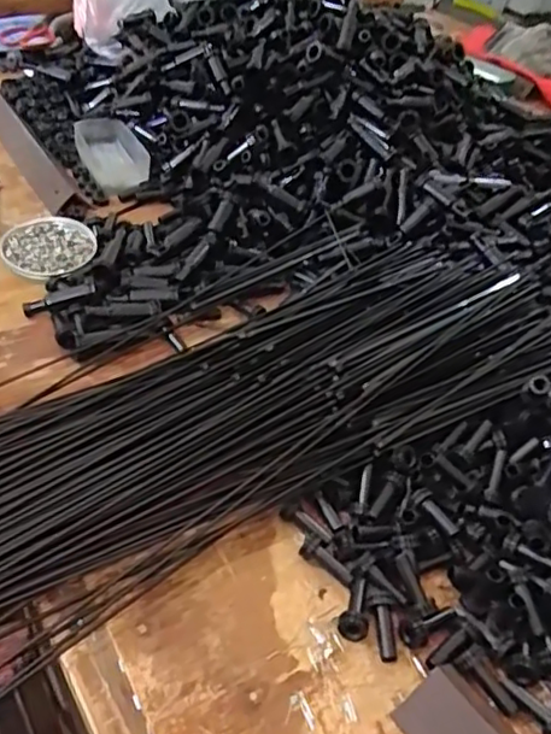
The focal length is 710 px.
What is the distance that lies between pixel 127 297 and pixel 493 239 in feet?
1.225

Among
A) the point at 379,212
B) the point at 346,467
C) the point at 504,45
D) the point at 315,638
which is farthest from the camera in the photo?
the point at 504,45

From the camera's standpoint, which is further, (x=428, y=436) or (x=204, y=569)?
(x=428, y=436)

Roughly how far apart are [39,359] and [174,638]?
24.8 cm

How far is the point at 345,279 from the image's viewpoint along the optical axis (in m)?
0.653

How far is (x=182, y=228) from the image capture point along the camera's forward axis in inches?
27.06

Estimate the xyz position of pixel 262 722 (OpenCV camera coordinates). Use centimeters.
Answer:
(-0.9, 19.4, 40.8)

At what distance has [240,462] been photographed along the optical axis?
487 millimetres

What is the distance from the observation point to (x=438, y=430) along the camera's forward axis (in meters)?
0.536

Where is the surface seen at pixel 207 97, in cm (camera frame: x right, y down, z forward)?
(-7.9, -31.7, 79.8)

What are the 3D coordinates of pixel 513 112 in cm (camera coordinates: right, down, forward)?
(30.1, -32.6, 90.0)

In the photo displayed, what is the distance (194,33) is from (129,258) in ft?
1.311

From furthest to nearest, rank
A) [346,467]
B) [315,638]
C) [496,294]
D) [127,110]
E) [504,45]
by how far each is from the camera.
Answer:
[504,45] → [127,110] → [496,294] → [346,467] → [315,638]

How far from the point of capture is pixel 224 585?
46.1 cm

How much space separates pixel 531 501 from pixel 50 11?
983mm

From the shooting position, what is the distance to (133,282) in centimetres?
64.0

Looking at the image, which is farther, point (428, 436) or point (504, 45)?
point (504, 45)

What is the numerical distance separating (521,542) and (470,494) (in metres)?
0.047

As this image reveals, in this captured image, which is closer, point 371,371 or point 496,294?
point 371,371

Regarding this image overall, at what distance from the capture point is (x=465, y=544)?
0.503 m

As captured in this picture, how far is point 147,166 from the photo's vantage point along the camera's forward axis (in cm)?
77.4

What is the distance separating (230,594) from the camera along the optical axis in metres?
0.457

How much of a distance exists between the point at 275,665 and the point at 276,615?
0.100 ft
